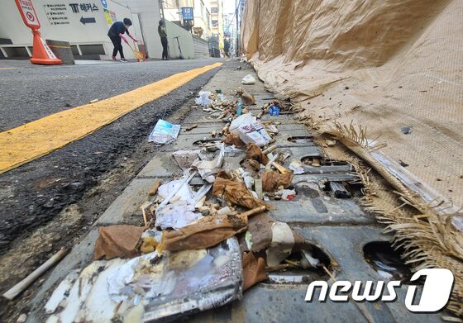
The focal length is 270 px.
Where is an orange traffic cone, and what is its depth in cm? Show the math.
Location: (42, 51)
Edge pixels: (32, 29), (50, 64)
Size in pixels = sqrt((50 - 32)^2 + (64 - 29)^2) = 39 px
Physical size: about 65.0 cm
Distance = focal length * physical size / size in pixels = 270 * 65.0 / 39 = 450.0 cm
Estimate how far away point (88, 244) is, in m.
0.516
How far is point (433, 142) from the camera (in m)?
0.640
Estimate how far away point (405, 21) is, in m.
0.904
